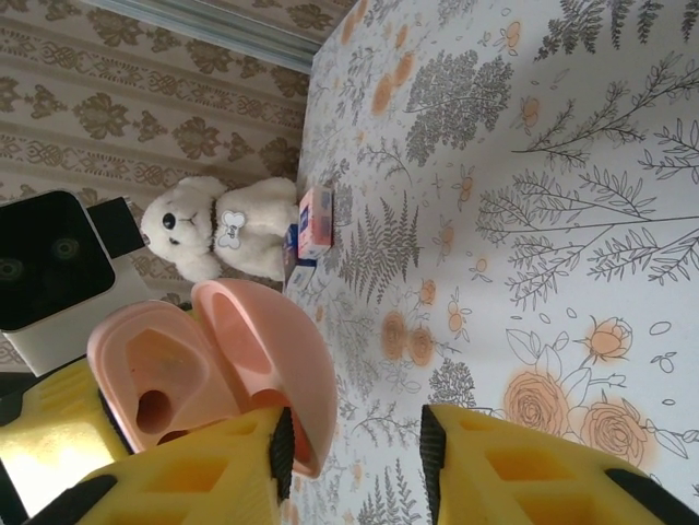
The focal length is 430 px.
Suppose the photo fades out column by column, beginning on the left. Is the pale pink charging case at [176, 374] gone before the middle of the picture?

yes

Suppose you stand behind the camera facing the same way. Which shoulder, left or right, is the pale pink charging case at [176, 374] farther from?

right

